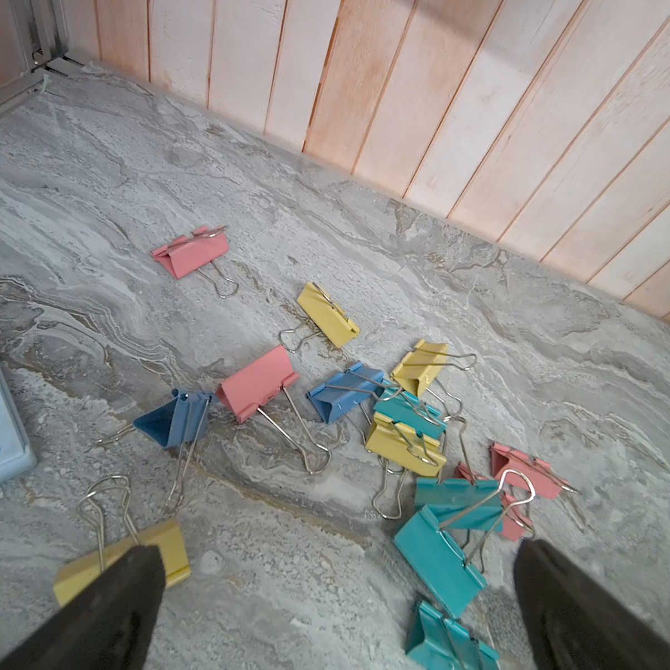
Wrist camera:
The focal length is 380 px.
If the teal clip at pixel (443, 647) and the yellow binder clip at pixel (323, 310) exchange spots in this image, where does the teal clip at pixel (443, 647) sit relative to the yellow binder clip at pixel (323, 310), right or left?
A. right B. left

B. left

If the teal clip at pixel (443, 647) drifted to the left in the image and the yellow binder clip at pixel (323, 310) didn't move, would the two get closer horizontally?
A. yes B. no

A. yes

